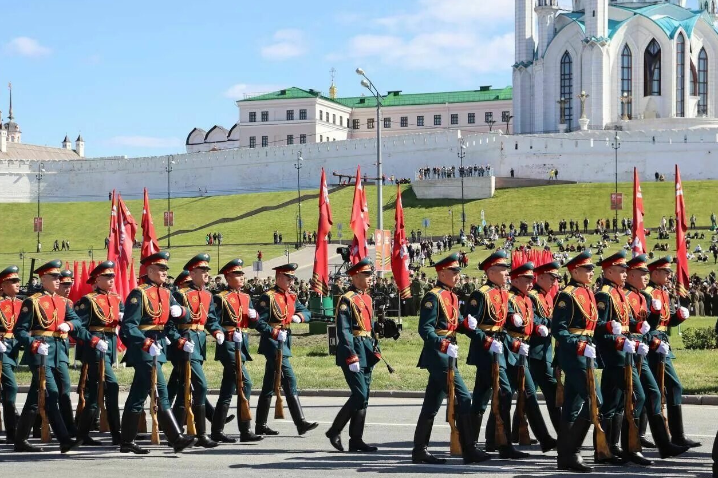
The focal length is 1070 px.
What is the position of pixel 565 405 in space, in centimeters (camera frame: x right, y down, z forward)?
(184, 148, 950)

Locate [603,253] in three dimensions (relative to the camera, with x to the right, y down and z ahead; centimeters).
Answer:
(1045, 61, 4567)

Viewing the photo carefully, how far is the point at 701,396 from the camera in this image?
1373cm

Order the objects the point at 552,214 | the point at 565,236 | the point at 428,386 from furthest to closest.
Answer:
1. the point at 552,214
2. the point at 565,236
3. the point at 428,386

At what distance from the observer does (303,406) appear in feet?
46.5

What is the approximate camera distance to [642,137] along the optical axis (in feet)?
256

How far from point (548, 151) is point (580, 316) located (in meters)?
71.6

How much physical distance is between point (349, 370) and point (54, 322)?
3.09 meters

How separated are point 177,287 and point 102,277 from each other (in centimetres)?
80

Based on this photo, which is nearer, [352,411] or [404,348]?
[352,411]

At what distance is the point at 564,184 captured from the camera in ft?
246

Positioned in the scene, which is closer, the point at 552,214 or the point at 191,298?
the point at 191,298

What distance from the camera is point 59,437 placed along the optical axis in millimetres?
10576

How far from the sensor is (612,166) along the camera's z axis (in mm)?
77468

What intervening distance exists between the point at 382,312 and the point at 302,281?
12466mm

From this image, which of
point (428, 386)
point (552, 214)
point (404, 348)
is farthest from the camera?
point (552, 214)

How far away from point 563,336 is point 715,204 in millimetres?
55439

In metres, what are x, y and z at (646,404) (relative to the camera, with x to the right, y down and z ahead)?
(2.63, 1.52, 9.79)

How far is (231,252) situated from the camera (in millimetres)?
58449

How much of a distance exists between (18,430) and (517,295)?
5.17 metres

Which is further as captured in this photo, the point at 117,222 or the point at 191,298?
the point at 117,222

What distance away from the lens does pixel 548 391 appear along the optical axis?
10826mm

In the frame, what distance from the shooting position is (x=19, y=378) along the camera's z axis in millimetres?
17369
